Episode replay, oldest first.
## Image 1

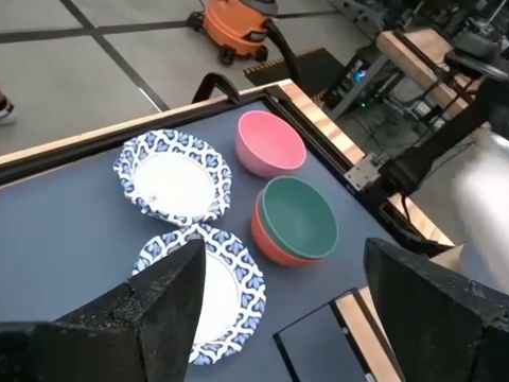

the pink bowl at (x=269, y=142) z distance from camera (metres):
0.73
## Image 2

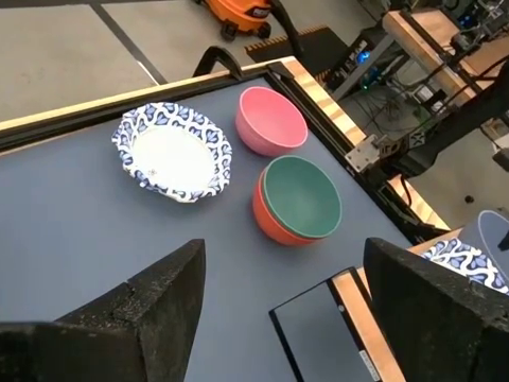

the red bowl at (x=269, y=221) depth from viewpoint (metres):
0.54
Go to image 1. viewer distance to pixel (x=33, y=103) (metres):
1.58
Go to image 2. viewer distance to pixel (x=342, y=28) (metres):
3.70
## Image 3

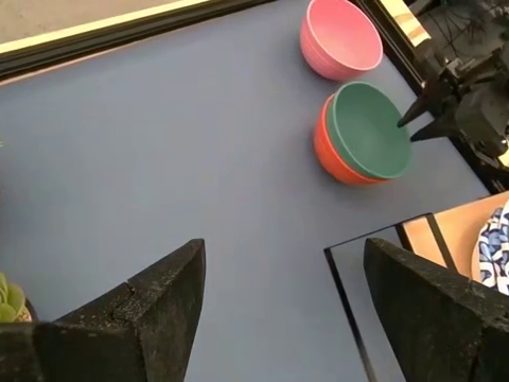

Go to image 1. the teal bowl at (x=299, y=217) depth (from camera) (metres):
0.63
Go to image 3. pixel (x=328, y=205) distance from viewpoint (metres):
0.52
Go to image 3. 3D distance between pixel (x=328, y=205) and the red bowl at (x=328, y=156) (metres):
0.08
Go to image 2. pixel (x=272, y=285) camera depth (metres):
0.54
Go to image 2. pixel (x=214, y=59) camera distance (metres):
0.78
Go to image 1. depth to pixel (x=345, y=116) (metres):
2.81
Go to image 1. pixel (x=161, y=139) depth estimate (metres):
0.59
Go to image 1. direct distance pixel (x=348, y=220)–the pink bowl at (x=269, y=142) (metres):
0.24
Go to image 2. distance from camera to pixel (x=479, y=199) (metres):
3.11
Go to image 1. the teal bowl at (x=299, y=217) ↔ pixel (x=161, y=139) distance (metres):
0.28
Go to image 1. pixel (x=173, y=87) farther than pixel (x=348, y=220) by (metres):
1.37
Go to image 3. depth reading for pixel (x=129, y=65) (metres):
0.47
